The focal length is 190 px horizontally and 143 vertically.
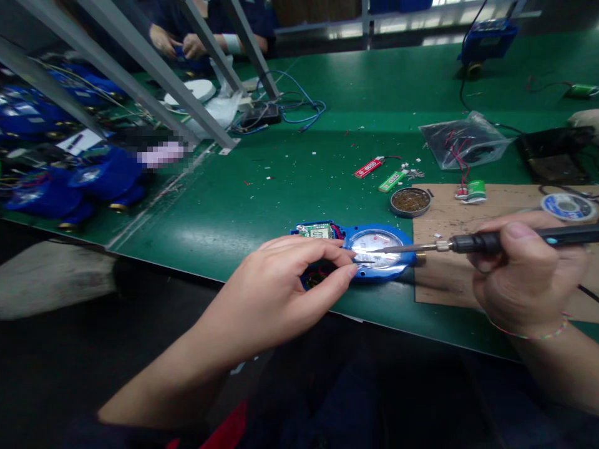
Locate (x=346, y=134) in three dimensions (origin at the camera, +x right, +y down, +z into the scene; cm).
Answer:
(12.5, -31.3, 50.2)

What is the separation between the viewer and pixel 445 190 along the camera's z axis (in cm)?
32.6

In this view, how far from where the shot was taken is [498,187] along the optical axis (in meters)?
0.298

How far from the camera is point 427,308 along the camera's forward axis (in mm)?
237

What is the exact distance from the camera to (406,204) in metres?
0.313

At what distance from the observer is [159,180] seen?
621mm

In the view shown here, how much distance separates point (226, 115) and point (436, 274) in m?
0.836

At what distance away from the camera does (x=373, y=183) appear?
387 mm

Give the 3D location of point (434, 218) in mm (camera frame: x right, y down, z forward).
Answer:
(235, -15, 302)

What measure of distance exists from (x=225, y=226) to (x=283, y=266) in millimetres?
337

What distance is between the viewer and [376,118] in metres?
0.507

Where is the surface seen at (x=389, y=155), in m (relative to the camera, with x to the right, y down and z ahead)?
(0.207, -0.210, 0.420)

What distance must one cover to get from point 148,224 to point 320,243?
20.25 inches

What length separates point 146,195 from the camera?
59.6 centimetres

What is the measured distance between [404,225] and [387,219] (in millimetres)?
35

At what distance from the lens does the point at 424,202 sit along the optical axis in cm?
30.3
